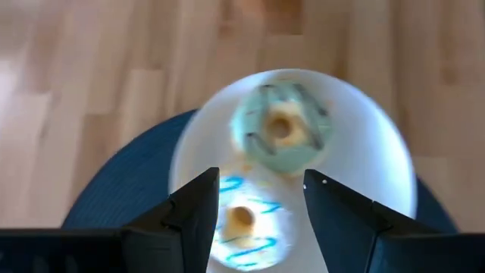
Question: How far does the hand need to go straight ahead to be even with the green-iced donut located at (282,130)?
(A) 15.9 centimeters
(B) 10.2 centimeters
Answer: B

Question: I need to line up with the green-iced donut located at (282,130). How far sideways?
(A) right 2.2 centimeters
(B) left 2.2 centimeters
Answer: A

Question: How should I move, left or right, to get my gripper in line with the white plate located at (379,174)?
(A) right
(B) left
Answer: A

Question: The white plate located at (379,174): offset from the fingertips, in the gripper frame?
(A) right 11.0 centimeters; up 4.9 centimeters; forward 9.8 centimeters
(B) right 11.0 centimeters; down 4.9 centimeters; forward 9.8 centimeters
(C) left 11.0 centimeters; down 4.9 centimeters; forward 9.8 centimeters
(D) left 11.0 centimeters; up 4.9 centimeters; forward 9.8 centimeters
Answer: B

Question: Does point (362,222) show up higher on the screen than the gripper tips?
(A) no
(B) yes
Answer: A

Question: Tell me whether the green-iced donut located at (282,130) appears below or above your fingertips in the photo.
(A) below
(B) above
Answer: B

